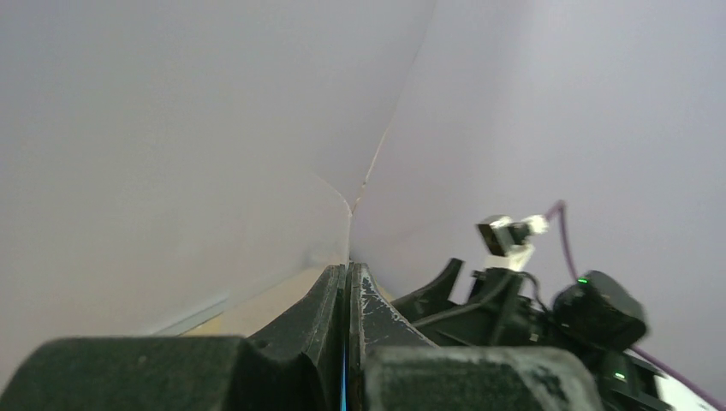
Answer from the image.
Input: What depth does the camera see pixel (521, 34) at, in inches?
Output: 25.9 in
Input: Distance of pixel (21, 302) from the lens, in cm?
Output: 44.2 cm
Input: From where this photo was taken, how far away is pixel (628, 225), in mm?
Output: 627 mm
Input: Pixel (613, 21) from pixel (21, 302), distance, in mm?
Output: 918 mm
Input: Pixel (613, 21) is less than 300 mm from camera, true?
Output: no
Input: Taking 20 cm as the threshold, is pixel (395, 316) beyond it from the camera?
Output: no
